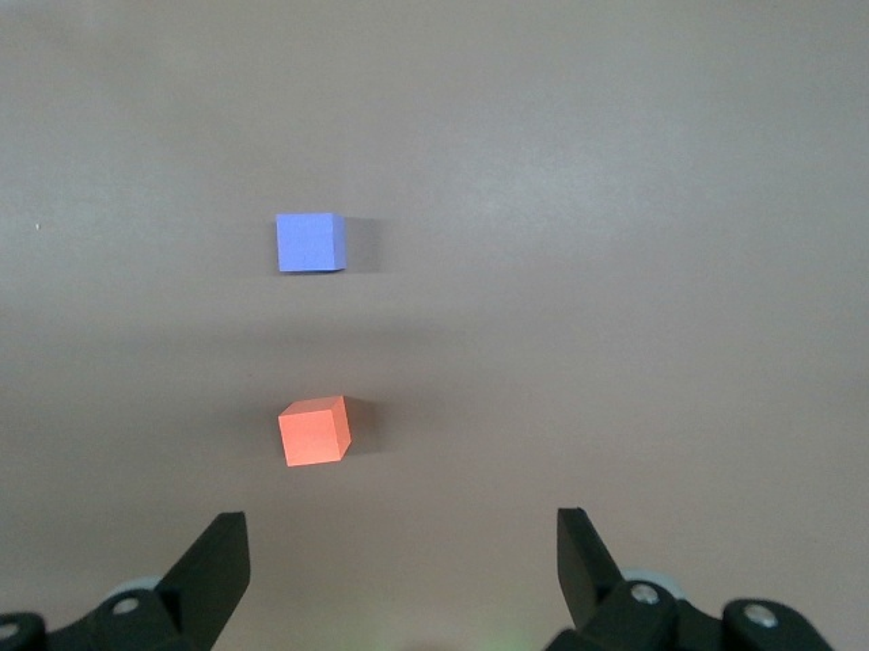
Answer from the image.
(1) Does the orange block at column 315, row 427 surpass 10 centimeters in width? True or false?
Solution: False.
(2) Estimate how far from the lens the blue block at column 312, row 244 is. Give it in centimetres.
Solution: 55.2 centimeters.
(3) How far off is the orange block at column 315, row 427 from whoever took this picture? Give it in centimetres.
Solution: 58.2 centimeters.
